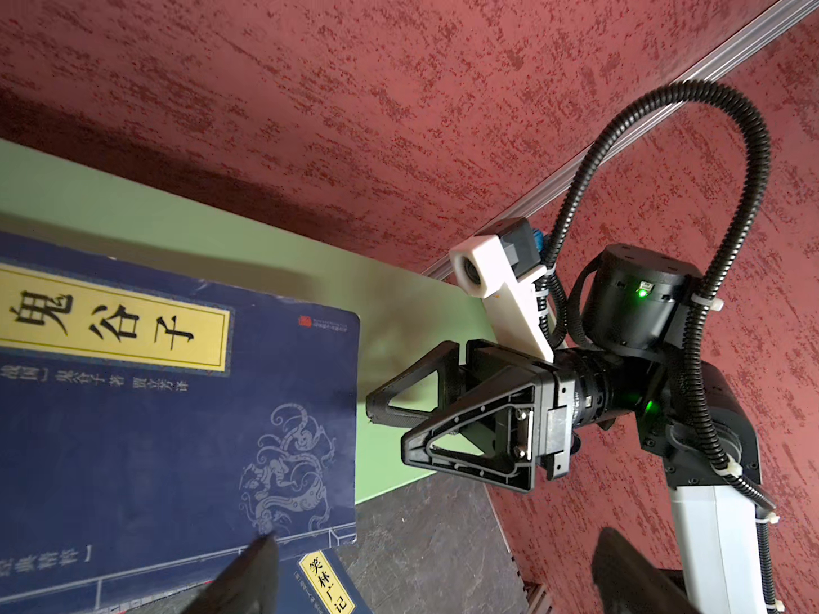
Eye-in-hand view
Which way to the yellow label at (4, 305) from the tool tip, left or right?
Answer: left
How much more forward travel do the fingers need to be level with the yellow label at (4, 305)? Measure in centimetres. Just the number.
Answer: 6.8
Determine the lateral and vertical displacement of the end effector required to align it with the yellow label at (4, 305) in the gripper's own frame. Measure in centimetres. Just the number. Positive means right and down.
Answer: (-16.1, -3.4)
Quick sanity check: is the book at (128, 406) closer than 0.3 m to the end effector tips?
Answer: Yes.
